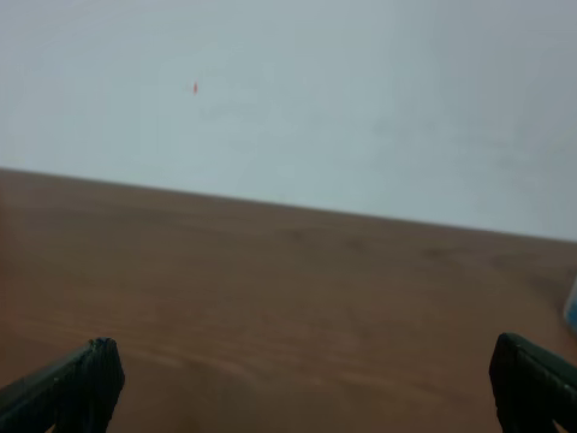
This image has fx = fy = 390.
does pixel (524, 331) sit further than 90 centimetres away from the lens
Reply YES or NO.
NO.
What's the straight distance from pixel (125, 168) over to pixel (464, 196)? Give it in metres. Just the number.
0.554
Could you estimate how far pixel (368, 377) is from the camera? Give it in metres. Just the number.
0.339
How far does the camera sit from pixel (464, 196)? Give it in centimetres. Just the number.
60.3
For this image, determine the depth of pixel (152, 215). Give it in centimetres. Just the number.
57.6
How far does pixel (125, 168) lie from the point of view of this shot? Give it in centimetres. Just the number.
66.0
